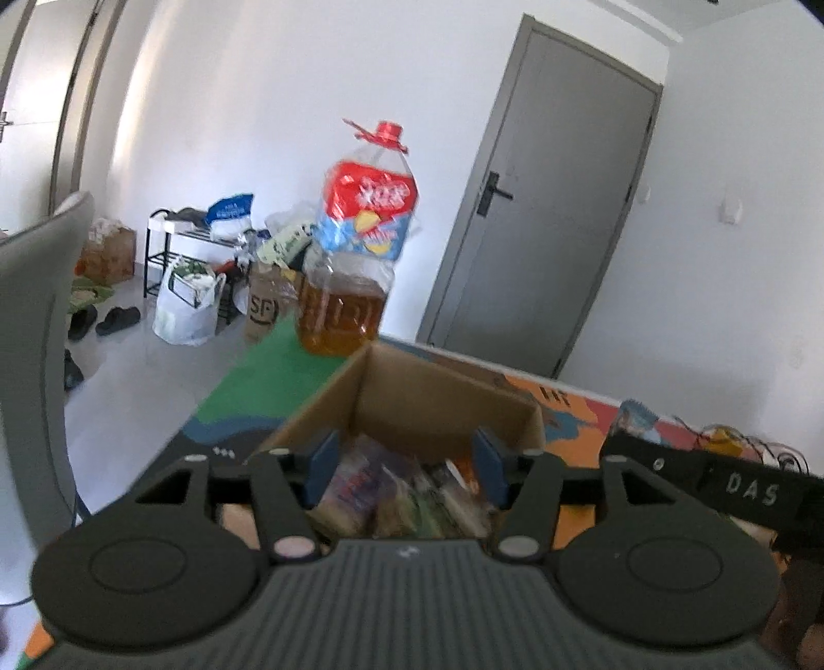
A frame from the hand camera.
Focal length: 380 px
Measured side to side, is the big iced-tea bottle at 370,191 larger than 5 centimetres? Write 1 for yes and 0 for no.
1
